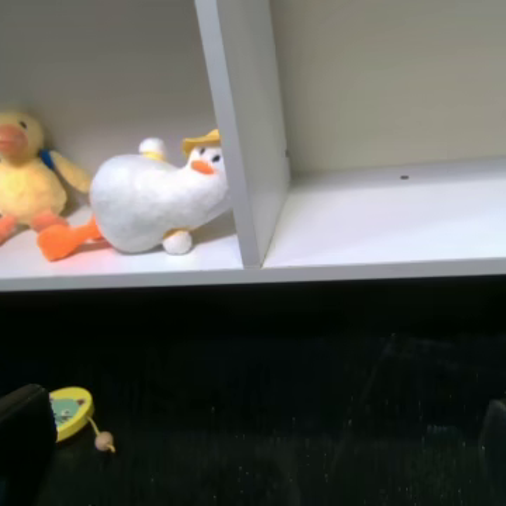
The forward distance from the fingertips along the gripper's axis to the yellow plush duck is 0.332 m.
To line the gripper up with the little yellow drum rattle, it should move 0.155 m to the left and 0.183 m down.
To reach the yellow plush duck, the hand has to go left.
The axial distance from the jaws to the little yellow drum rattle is 0.175 m.
